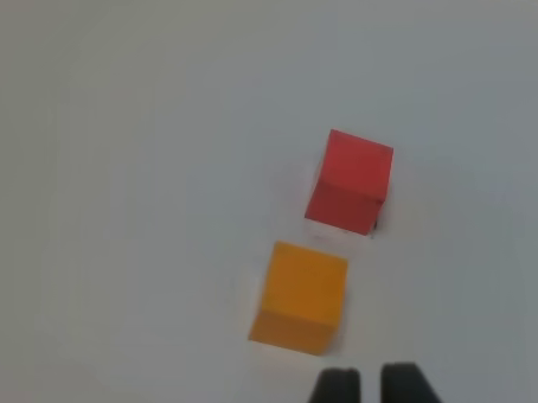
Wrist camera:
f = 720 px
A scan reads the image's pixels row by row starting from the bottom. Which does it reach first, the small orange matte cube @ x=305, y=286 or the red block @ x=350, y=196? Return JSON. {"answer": "the small orange matte cube"}
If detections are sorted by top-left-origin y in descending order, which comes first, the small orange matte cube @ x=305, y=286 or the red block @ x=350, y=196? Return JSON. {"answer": "the small orange matte cube"}
